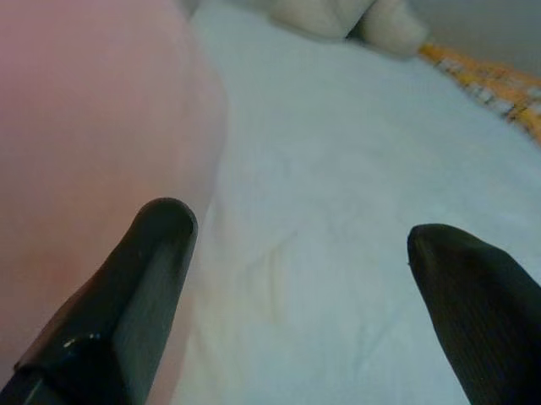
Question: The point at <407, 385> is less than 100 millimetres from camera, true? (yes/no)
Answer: No.

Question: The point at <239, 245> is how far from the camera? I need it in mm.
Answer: 307

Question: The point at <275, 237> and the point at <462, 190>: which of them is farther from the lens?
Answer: point at <462, 190>

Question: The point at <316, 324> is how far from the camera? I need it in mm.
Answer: 269

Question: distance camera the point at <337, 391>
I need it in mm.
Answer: 239

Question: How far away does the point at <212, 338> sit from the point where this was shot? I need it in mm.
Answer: 238

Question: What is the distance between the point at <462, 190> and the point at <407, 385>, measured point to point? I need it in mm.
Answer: 349

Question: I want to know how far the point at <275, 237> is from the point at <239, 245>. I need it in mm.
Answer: 39

